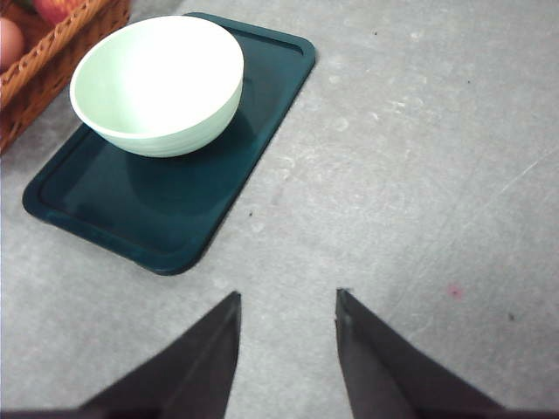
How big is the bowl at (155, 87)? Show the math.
Actual size ≈ 12.9 cm
Edges: (70, 86), (241, 86)
Apparent size = 241 - 70 = 171 px
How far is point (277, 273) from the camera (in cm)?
28.7
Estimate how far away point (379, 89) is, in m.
0.371
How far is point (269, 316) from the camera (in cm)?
27.2
